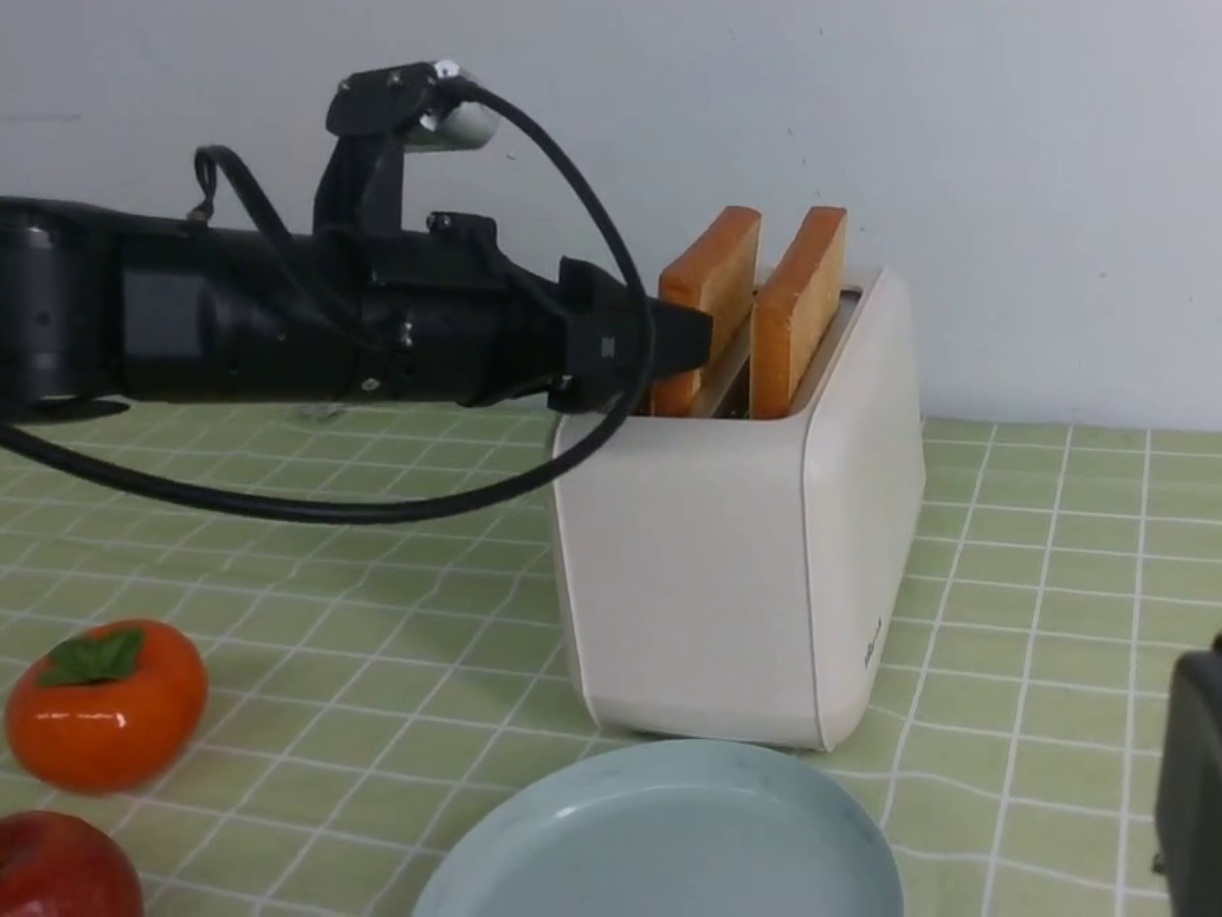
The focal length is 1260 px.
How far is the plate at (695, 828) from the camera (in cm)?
51.5
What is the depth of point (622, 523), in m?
0.506
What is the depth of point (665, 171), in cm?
82.3
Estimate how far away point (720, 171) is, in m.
0.811
